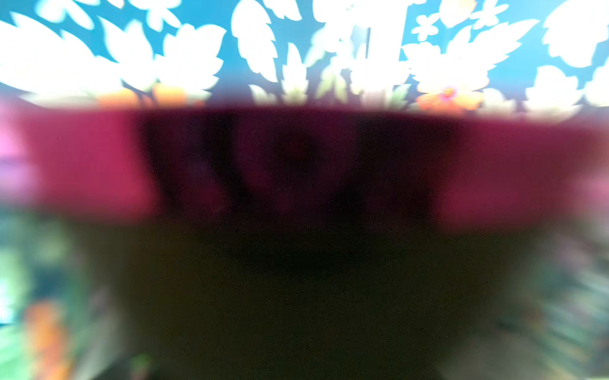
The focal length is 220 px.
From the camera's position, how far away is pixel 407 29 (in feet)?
1.193

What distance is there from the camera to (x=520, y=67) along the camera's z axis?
300 millimetres

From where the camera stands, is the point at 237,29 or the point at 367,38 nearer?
the point at 237,29

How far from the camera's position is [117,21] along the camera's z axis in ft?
0.499

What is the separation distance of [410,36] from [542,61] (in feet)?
0.556

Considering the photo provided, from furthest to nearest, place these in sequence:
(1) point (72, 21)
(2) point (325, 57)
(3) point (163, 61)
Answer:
(2) point (325, 57) > (3) point (163, 61) > (1) point (72, 21)

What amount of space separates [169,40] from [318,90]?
202 millimetres

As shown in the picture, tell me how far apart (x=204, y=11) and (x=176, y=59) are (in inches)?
1.89

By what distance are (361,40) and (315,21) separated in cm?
11.5

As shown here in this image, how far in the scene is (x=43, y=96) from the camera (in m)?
0.137

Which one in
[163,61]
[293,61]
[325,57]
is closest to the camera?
[163,61]

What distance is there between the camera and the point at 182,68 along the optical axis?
7.54 inches

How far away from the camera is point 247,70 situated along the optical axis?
0.238m

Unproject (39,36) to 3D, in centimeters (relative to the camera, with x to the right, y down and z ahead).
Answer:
(-16.8, -9.2, 12.8)

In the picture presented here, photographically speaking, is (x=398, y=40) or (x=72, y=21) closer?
(x=72, y=21)

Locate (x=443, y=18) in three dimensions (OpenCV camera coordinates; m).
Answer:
(0.206, -0.239, 0.332)

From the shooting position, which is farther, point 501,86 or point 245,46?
point 501,86

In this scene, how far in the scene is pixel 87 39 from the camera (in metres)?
0.143

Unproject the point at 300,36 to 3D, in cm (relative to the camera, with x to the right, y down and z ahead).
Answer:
(-0.6, -18.4, 27.6)

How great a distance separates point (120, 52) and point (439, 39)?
414 mm

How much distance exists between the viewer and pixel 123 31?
0.511 feet

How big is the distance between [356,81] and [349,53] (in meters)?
0.049

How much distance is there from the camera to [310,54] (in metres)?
0.296
